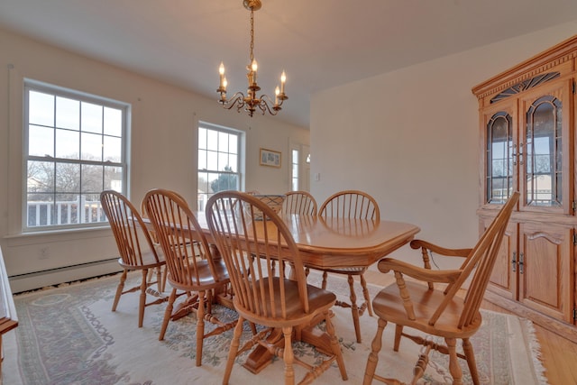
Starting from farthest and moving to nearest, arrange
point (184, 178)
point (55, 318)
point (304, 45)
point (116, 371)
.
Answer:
1. point (184, 178)
2. point (304, 45)
3. point (55, 318)
4. point (116, 371)

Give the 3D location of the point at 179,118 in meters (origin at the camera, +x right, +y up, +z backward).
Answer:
(-1.45, 0.99, -3.61)

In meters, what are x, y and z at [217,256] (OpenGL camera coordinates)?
(-0.53, -0.48, -2.02)

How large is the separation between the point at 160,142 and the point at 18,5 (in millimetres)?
1635

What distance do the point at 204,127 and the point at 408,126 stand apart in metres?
2.79

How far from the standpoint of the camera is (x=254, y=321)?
1.13 meters

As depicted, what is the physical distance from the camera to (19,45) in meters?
2.43

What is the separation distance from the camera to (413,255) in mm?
2998

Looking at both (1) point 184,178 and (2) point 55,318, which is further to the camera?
(1) point 184,178

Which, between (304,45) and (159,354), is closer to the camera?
(159,354)

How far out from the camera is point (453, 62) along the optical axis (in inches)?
107

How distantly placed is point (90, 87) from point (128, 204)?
6.45ft

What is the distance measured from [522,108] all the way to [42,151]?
421 cm

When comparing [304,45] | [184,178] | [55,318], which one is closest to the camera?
[55,318]

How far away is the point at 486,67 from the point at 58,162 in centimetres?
426

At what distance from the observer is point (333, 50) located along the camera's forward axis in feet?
8.68

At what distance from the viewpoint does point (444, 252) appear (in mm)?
1418

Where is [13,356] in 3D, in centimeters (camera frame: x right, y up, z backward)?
(-153, -91, -151)

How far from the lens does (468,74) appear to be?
8.61ft

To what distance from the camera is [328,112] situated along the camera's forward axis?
145 inches

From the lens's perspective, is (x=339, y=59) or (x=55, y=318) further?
(x=339, y=59)

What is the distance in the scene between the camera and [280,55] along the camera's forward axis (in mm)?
2727

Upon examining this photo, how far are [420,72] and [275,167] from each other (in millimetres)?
2891
